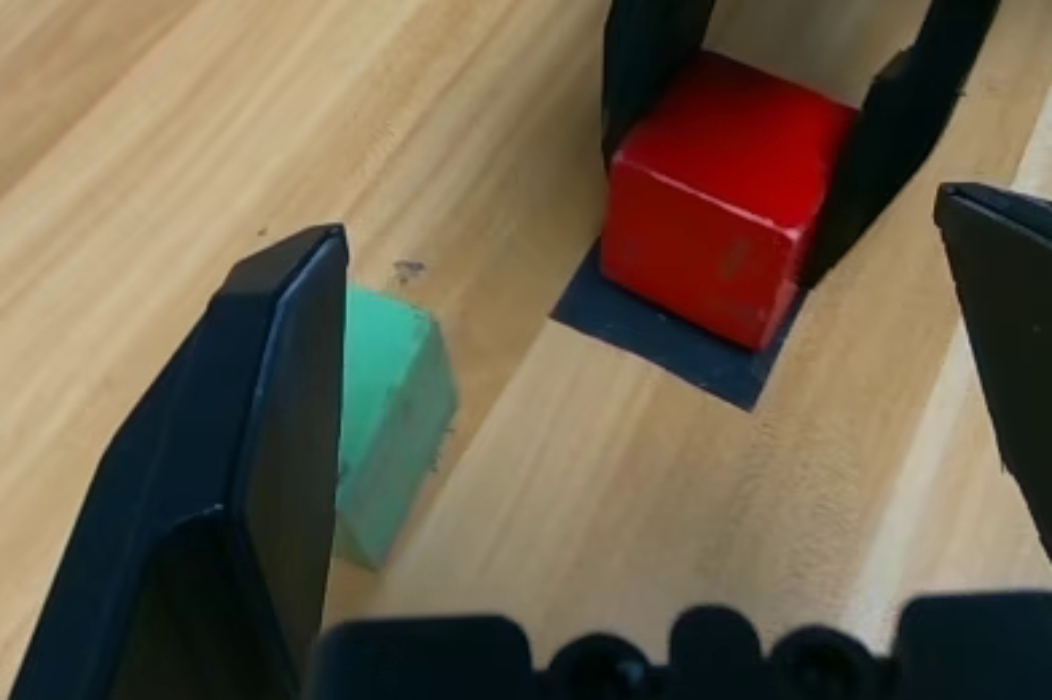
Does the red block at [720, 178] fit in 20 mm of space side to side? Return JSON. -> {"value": false}
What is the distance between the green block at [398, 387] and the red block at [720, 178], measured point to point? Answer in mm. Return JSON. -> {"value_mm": 76}
